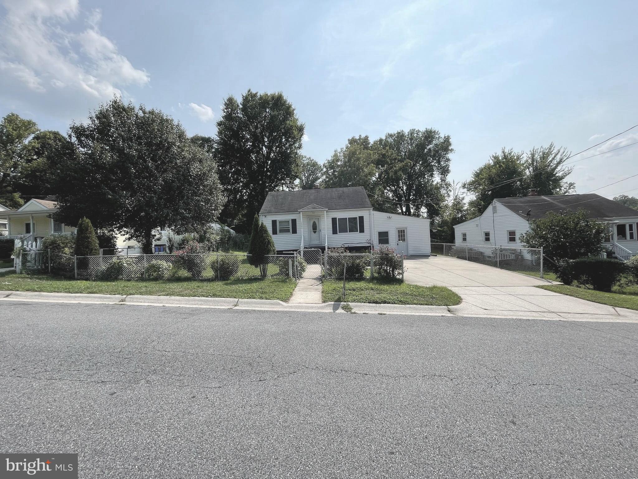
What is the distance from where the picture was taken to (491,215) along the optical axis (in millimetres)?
23875

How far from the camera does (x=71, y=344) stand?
14.7 feet

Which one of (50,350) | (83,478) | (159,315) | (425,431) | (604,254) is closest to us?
(83,478)

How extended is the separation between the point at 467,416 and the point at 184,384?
3.08 meters

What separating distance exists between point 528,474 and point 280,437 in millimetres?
1878

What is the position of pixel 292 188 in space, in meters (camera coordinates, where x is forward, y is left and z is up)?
(39.16, 3.69, 7.02)

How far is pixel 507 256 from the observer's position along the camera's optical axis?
15867mm

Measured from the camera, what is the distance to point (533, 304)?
308 inches

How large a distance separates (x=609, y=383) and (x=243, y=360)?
15.2 feet

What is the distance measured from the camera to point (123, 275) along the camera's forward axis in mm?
11125

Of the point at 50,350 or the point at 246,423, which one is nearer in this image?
the point at 246,423

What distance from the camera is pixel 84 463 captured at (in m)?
2.10

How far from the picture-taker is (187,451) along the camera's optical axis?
224 centimetres

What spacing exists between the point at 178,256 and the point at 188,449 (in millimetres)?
10145

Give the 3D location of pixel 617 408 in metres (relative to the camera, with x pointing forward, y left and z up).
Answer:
(2.89, -3.06, -1.73)

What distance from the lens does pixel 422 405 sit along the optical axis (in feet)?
9.53

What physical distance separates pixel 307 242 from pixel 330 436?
19630 mm

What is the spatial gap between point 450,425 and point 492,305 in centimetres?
621

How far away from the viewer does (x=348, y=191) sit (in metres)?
23.9

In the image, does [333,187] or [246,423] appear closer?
[246,423]

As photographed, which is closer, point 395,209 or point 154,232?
point 154,232

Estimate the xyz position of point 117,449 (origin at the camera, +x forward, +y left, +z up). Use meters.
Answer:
(2.25, 1.60, -1.67)

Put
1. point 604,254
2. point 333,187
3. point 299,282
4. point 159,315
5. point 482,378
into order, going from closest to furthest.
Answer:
point 482,378 < point 159,315 < point 299,282 < point 604,254 < point 333,187
